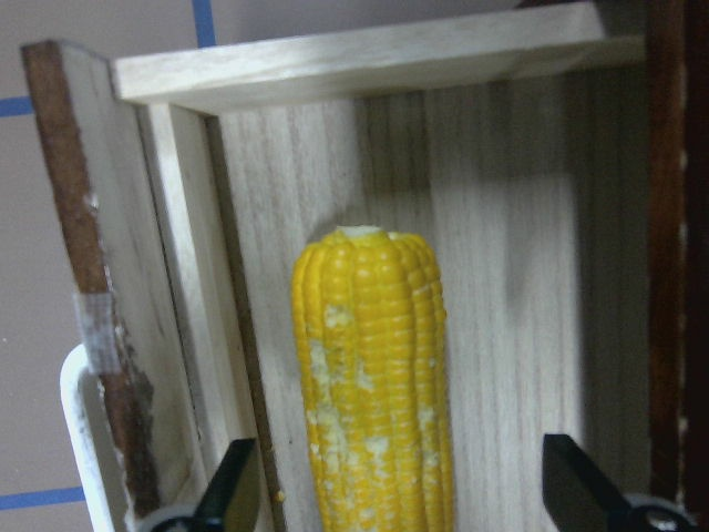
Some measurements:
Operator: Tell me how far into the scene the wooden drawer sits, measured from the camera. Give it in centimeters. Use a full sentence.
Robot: The picture puts the wooden drawer at a depth of 18.7 cm.
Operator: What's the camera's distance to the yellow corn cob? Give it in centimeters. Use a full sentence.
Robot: The camera is separated from the yellow corn cob by 14.6 cm.
